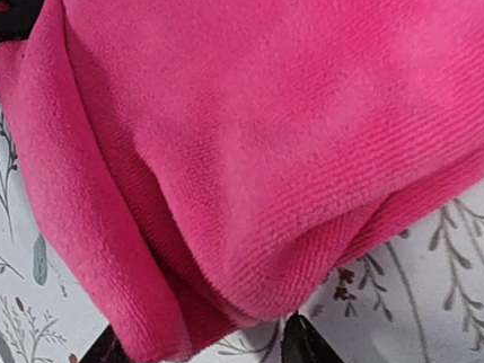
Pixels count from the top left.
Query: How much lateral travel brings the tool tip in line with the pink towel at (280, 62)?
Result: 1.8 centimeters right
Query: What vertical jog, in the end effector's frame, puts the fingertips in line with the pink towel?
Result: 6.5 centimeters up
Query: If we only count the gripper's forward direction, how far is the pink towel from the fingertips?
Result: 2.8 centimeters
